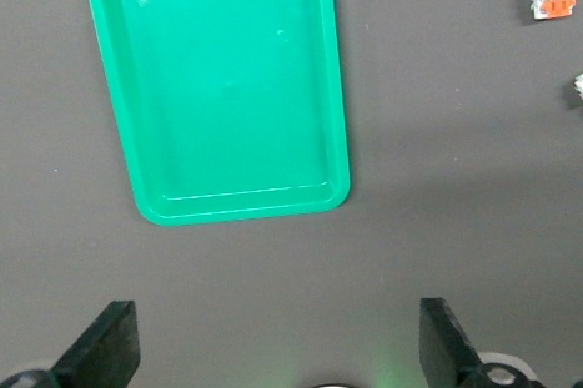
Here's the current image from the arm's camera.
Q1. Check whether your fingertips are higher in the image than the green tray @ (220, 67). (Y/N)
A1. N

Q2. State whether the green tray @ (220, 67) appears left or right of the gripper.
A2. Left!

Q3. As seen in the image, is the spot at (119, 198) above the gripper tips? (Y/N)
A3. Y

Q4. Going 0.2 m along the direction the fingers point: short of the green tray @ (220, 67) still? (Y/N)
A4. Y

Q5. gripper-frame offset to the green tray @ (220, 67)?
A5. 0.097 m left, then 0.121 m up, then 0.419 m forward

